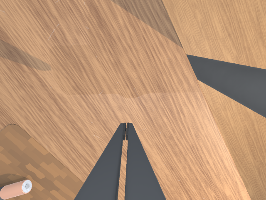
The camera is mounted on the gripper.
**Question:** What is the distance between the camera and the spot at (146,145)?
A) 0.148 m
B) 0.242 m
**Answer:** B) 0.242 m

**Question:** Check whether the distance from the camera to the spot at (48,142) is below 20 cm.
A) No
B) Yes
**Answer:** A) No

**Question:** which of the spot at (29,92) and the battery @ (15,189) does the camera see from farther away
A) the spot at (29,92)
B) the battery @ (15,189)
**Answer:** B) the battery @ (15,189)

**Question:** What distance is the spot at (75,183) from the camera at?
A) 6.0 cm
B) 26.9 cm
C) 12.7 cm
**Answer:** B) 26.9 cm

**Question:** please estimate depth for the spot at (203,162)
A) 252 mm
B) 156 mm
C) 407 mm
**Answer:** A) 252 mm

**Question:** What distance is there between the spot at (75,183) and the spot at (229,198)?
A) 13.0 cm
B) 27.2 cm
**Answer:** B) 27.2 cm

